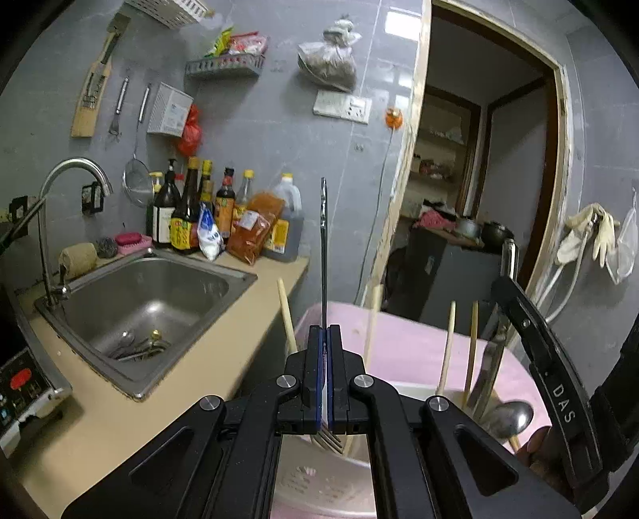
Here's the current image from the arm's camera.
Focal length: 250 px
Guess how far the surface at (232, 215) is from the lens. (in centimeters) 72.2
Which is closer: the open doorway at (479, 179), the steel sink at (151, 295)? steel sink
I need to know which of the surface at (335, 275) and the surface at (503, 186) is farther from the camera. surface at (503, 186)
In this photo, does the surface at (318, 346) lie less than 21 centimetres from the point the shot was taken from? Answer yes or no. yes
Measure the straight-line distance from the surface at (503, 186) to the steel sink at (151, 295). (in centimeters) 193.6
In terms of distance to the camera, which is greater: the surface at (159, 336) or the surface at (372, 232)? surface at (372, 232)
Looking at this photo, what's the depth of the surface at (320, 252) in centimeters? 78.5
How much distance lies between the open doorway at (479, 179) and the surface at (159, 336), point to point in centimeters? 217.1
